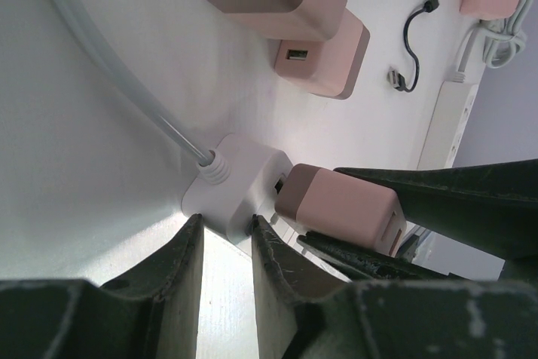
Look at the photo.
In image pixels, stepping by dx = x of the pink adapter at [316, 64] minus x of the white power strip moves you which way, right or left? Answer in JSON. Answer: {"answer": "left"}
A vertical line sweeps across the photo from right to left. Which does it reach last, the white power strip or the pink adapter? Answer in JSON. Answer: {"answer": "the pink adapter"}
Moving straight from the camera at a steady speed, which of the white power strip or the pink adapter would be reached later? Answer in JSON. Answer: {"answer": "the white power strip"}
